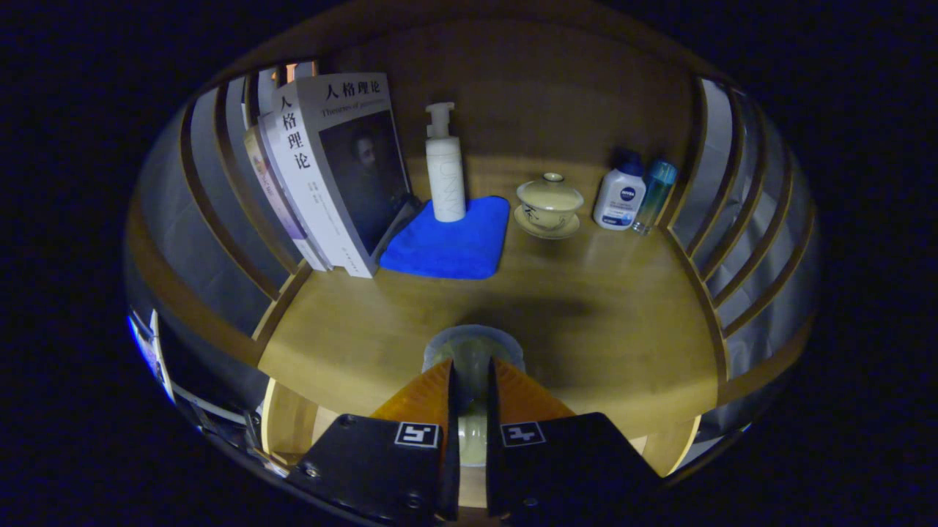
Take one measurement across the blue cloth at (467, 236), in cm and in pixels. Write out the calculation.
Physical size ≈ 12.4 cm
Endpoints: (401, 231), (503, 239)
Apparent size = √((503 − 401)² + (239 − 231)²) = 102 px
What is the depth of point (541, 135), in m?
0.25
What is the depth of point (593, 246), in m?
0.28
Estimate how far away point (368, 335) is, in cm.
20.2
